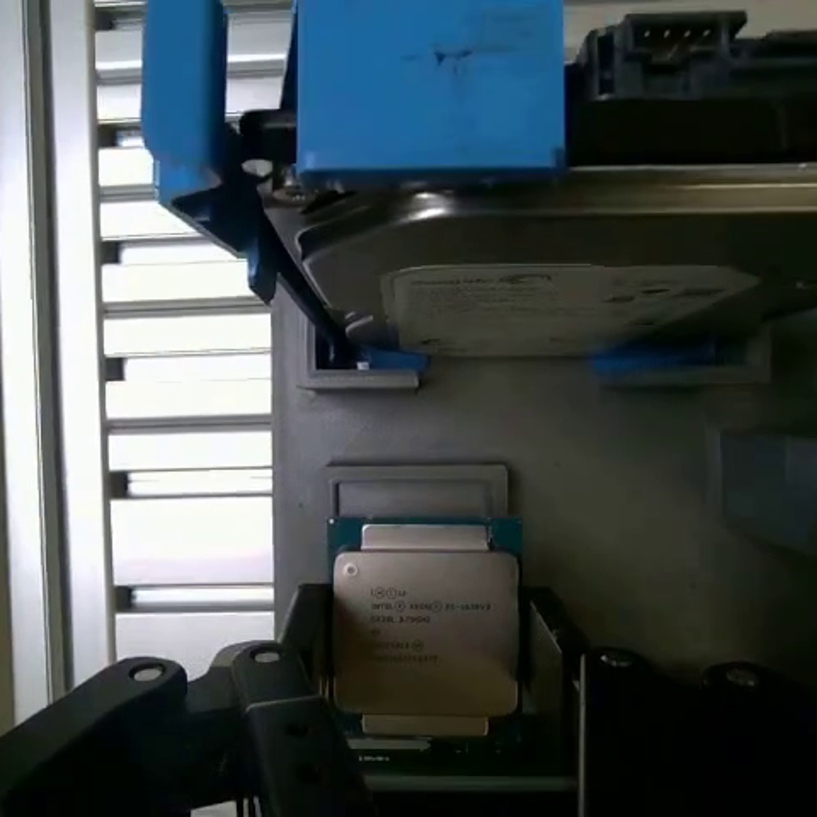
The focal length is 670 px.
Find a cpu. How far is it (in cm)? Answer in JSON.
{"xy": [426, 620], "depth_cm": 14.2}
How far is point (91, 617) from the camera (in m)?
0.231
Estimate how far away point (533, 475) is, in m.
0.217
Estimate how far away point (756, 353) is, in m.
0.176
